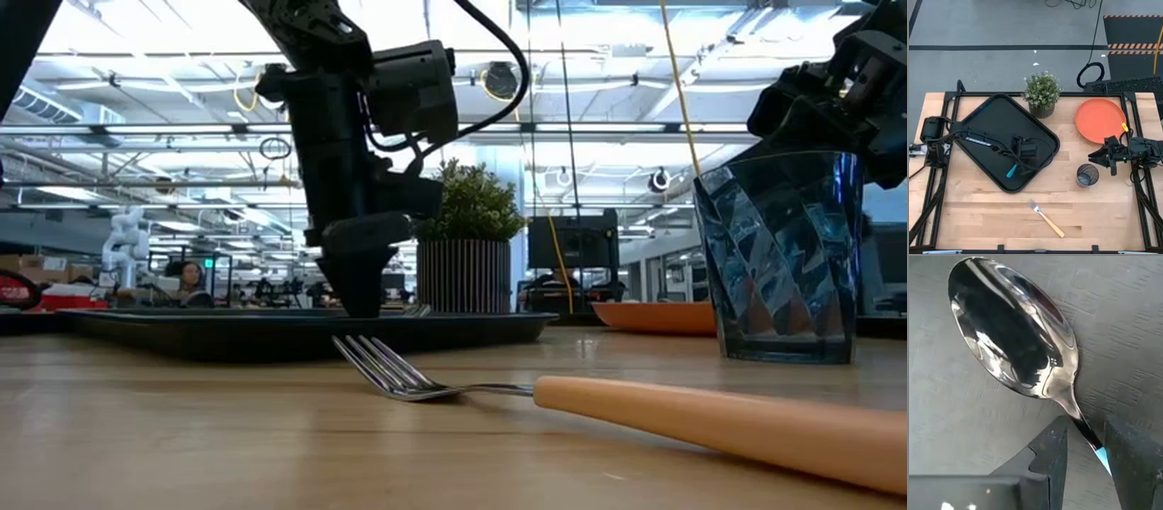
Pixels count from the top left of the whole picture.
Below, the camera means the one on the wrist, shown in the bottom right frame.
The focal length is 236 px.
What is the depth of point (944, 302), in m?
0.119
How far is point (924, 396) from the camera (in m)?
0.126
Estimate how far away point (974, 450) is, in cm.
12.5
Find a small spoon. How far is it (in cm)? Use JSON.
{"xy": [1015, 336], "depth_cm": 10.4}
